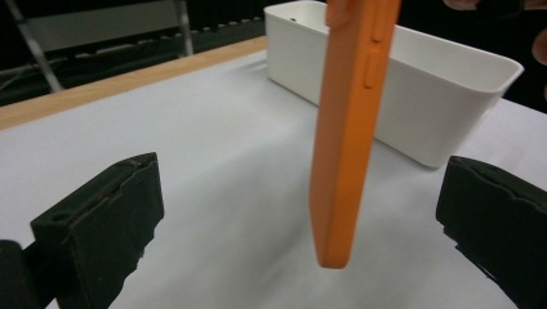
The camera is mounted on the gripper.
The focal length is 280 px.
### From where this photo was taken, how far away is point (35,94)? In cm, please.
149.5 cm

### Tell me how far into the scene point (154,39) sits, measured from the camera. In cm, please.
205.4 cm

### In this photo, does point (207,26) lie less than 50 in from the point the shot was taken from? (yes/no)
no

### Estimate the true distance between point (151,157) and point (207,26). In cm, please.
251.3 cm

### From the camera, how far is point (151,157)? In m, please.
0.084 m

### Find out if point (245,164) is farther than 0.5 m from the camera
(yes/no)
no

